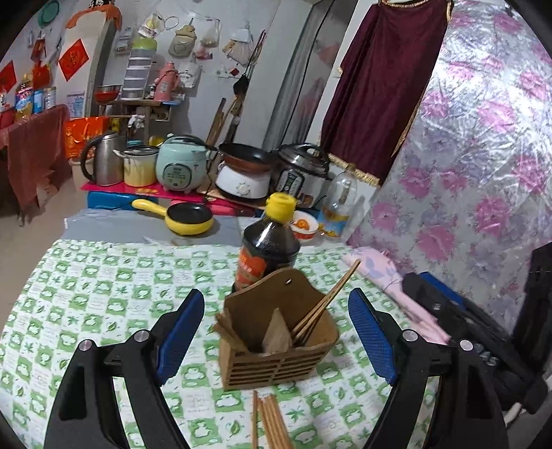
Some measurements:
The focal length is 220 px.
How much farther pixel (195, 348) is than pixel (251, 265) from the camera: 4.7 cm.
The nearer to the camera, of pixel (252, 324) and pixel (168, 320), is pixel (168, 320).
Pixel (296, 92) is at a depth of 191.4 cm.
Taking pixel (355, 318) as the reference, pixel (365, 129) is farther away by 69.1 cm.
